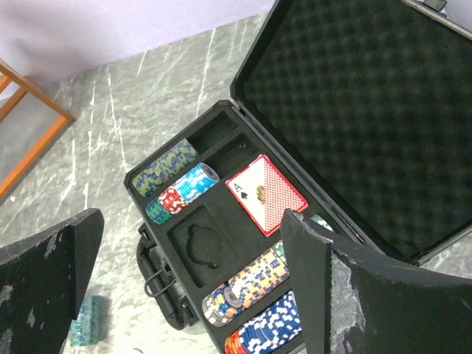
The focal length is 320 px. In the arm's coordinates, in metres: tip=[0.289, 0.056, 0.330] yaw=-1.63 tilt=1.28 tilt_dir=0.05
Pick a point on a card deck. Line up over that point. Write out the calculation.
Card deck: at (265, 195)
Going straight down, the gripper lands at: (275, 271)
Error right in the image ≈ -0.006 m
Error up in the image ≈ 0.095 m
Image right, in the arm's axes = (cos(yaw), sin(yaw)) = (cos(-1.63), sin(-1.63)) = (-0.059, -0.998)
Image up, in the arm's axes = (-sin(yaw), cos(yaw)) = (0.998, -0.059)
Move = error right * image right + error up * image up = -0.006 * (-0.059, -0.998) + 0.095 * (0.998, -0.059) = (0.095, 0.000) m
Target = tip + move = (0.289, 0.056) + (0.095, 0.000) = (0.384, 0.056) m
Length of the move = sqrt(0.095^2 + 0.000^2) = 0.095 m
Lined up already (within 0.02 m)? 0.095 >= 0.02, so no
